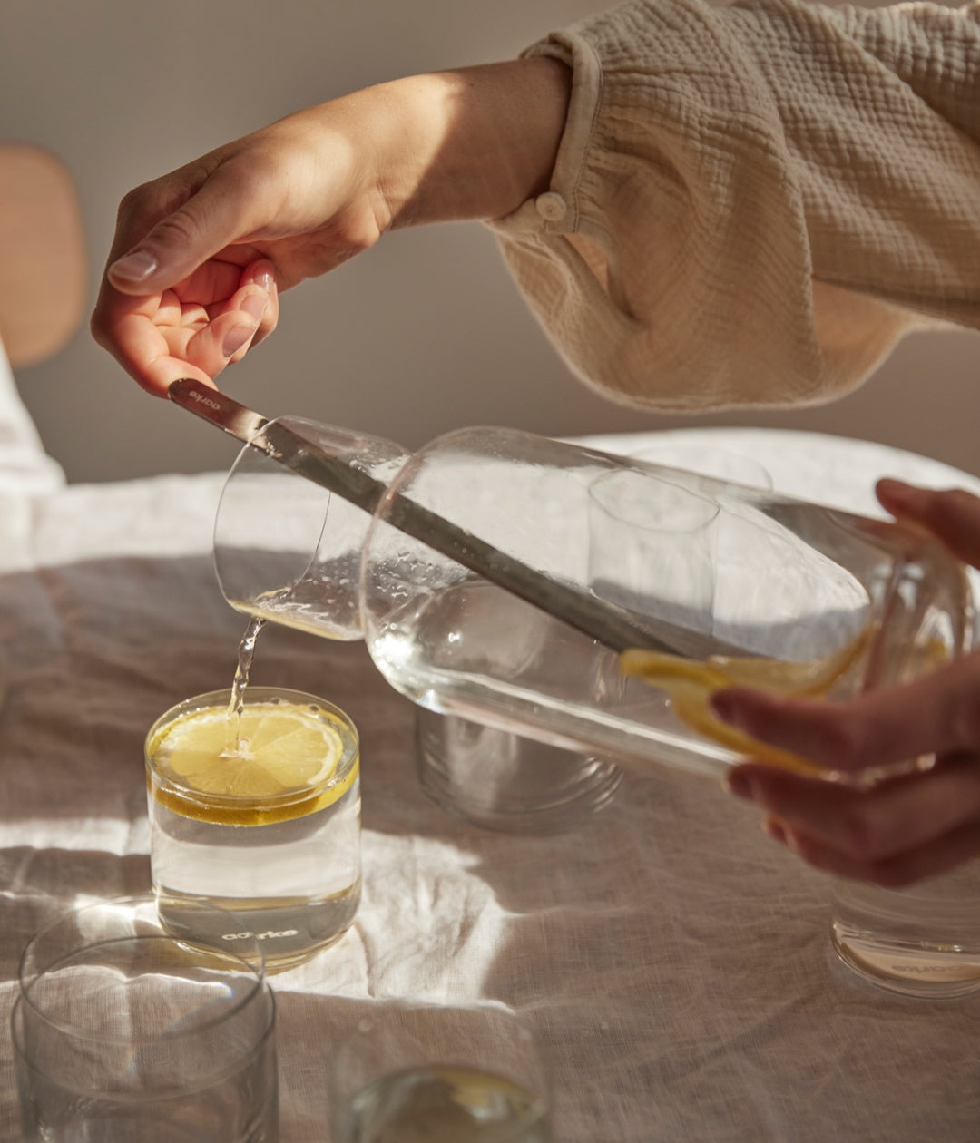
width of the drinking glass at pixel 259,835 in cm? Number only.
=> 7.5
Would you mind estimating how wide the glass carafe is in cm? Number only.
=> 9.4
Of the glass carafe and the lemon slice in glass at pixel 254,768, name the bigger one.
=> glass carafe
From the camera, how far is the lemon slice in glass at pixel 254,768 in cm? Number only.
=> 65.5
